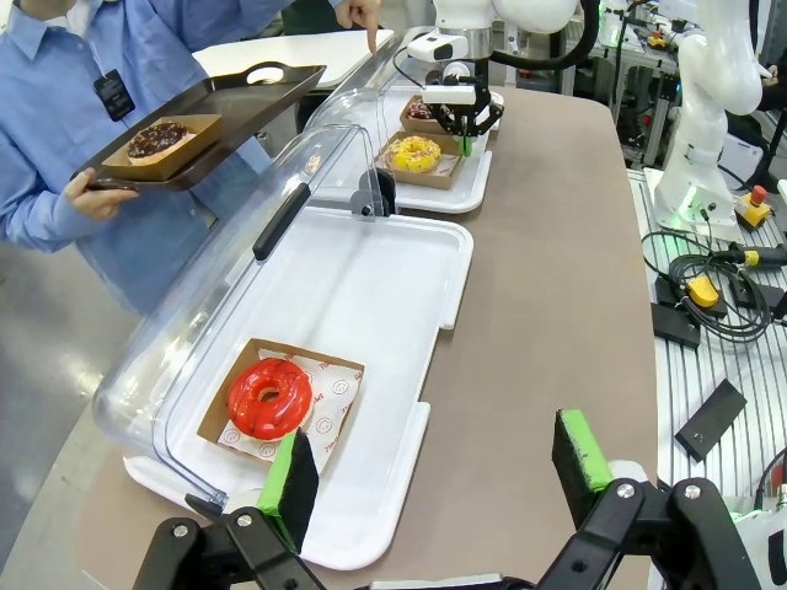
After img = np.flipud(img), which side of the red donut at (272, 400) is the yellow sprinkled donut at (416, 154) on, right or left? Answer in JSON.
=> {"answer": "right"}
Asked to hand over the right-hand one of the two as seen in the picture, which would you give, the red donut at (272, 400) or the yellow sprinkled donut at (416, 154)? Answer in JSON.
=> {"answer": "the yellow sprinkled donut"}
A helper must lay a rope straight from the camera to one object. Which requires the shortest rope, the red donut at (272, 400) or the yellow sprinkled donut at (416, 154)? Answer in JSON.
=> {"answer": "the red donut"}
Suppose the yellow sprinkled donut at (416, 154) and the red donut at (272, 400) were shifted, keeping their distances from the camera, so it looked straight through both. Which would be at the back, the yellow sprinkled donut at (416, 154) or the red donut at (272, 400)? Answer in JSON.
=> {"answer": "the yellow sprinkled donut"}
